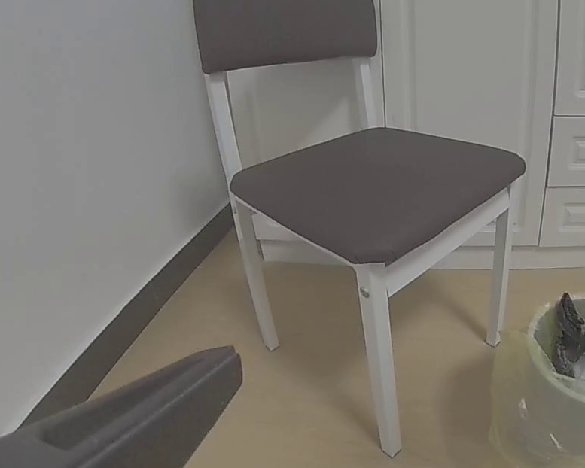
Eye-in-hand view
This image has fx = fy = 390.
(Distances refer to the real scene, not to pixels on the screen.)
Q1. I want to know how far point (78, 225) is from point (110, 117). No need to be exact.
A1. The distance is about 10 inches.

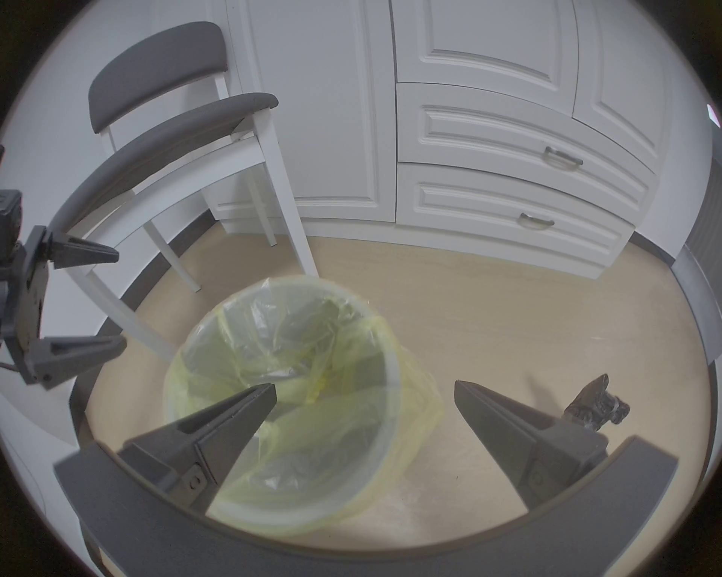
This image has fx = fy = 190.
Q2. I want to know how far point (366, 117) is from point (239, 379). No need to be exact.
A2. The distance is about 22 inches.

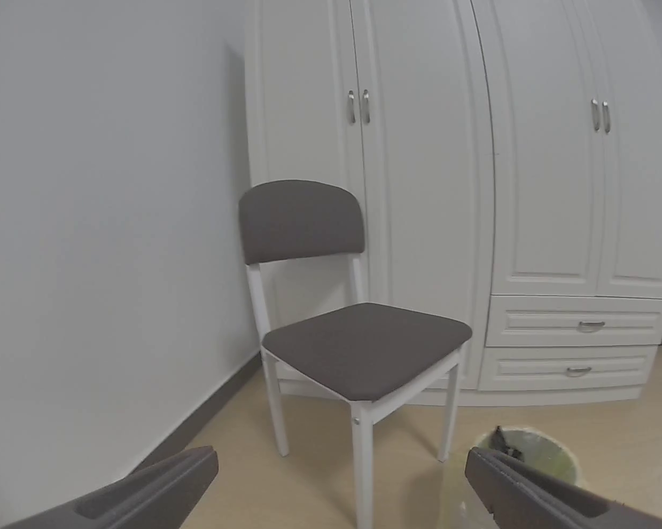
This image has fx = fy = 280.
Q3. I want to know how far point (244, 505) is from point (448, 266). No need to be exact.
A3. The distance is about 36 inches.

